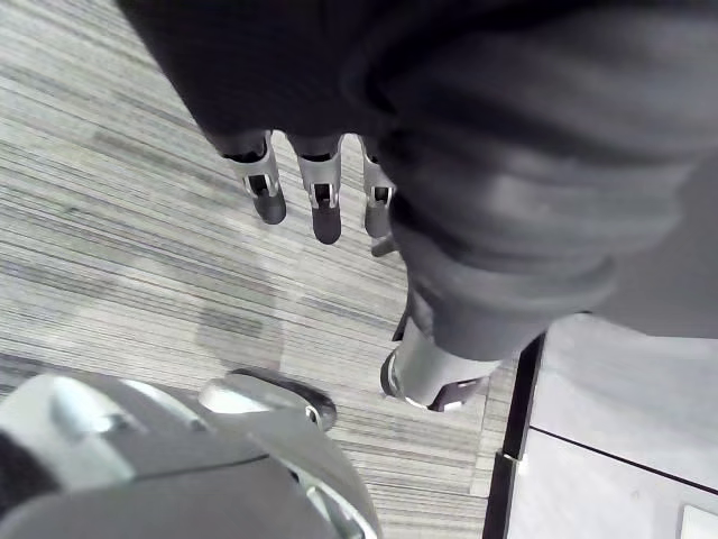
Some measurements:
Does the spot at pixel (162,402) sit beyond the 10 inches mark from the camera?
no
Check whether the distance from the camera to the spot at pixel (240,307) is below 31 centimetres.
no
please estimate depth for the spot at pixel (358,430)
I'd estimate 65.7 centimetres.
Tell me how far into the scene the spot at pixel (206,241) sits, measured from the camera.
About 55.5 centimetres.
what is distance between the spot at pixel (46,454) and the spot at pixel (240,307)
It's about 48.8 centimetres.
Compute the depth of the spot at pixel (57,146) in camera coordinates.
It's 47.9 centimetres away.
